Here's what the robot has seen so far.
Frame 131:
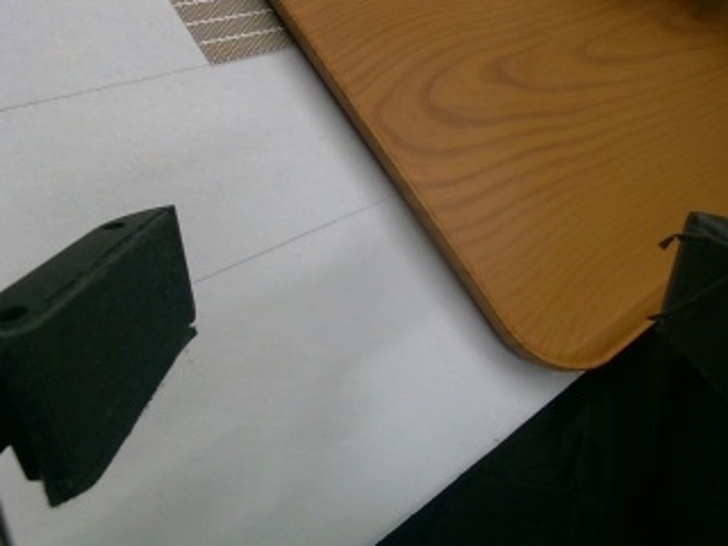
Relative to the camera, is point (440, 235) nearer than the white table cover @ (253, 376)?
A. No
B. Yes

A. No

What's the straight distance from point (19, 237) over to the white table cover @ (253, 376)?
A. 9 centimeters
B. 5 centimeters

A. 9 centimeters

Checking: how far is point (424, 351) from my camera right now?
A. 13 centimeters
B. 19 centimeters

B. 19 centimeters

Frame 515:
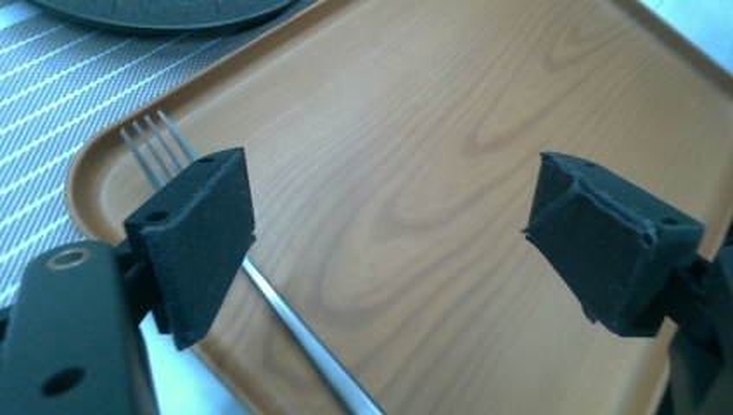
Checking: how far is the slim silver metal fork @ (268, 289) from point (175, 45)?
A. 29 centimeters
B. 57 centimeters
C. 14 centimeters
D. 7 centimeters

C. 14 centimeters

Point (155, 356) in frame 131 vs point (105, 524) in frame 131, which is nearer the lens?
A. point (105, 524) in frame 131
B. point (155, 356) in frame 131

B. point (155, 356) in frame 131

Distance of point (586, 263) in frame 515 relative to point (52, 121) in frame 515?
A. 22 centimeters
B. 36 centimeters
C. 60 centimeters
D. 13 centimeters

A. 22 centimeters

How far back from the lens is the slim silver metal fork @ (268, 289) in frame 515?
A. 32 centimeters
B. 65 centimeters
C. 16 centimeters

C. 16 centimeters

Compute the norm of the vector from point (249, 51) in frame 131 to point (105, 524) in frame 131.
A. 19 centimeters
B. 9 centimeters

A. 19 centimeters

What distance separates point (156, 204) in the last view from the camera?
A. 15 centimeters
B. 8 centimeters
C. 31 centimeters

B. 8 centimeters

